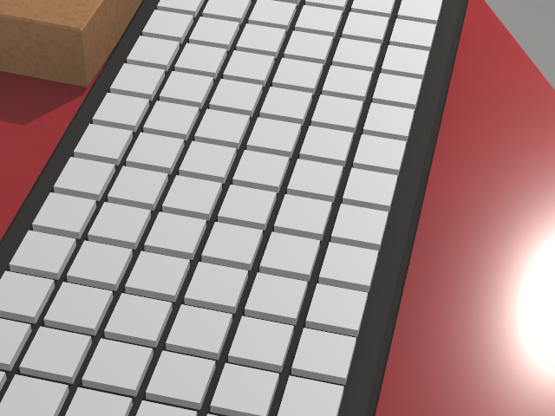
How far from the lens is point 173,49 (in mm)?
467

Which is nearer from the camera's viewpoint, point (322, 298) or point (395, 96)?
point (322, 298)

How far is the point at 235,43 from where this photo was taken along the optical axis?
0.476 metres

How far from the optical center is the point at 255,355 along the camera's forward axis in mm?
354

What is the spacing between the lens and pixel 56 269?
14.88 inches

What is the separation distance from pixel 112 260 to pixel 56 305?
25mm

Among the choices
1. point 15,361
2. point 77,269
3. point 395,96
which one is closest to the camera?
point 15,361

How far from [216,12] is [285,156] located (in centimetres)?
9.0

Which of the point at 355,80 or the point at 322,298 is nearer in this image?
the point at 322,298

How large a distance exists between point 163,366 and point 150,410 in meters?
0.016

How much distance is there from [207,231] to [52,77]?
11.9cm

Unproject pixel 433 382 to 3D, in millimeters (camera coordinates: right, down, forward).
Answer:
(48, 53, 371)

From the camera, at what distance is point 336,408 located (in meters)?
0.340

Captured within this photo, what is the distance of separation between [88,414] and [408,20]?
0.225m

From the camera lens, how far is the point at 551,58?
1927mm

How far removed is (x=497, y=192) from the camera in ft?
1.433

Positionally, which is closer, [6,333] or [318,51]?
[6,333]

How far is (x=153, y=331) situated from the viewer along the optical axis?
36.0 centimetres

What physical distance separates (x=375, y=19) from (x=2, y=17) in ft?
0.478

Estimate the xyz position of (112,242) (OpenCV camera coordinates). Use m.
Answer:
(-0.053, 0.011, 0.390)

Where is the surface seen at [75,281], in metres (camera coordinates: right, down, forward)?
(-0.063, 0.023, 0.377)

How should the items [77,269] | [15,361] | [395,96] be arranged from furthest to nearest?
[395,96] → [77,269] → [15,361]

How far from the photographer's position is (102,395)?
0.342 m
